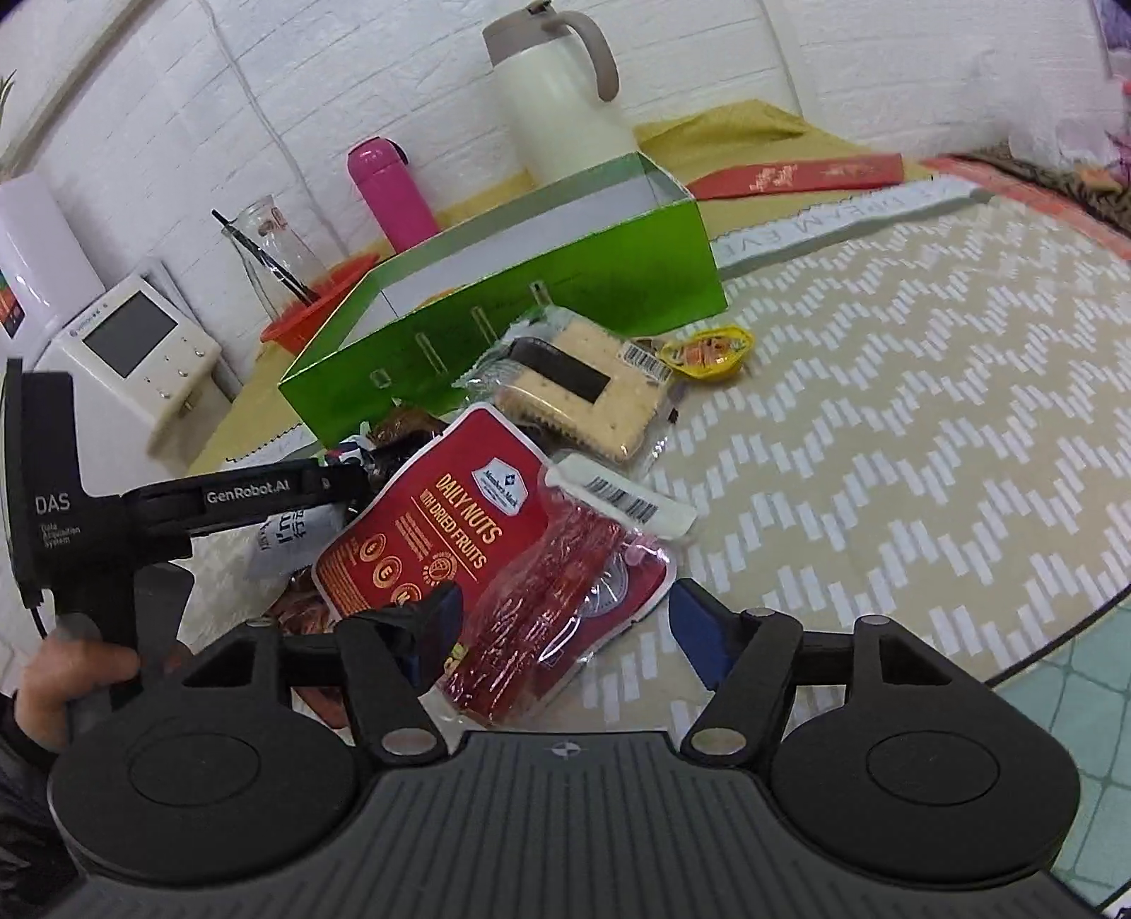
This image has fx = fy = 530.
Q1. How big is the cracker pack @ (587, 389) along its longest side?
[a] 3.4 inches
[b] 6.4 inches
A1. a

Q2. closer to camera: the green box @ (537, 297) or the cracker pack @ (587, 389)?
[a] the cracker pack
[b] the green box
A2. a

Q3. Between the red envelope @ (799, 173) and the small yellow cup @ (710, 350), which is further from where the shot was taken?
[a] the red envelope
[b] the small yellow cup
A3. a

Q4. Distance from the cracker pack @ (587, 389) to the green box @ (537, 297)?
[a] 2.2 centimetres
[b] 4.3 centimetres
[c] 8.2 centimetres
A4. c

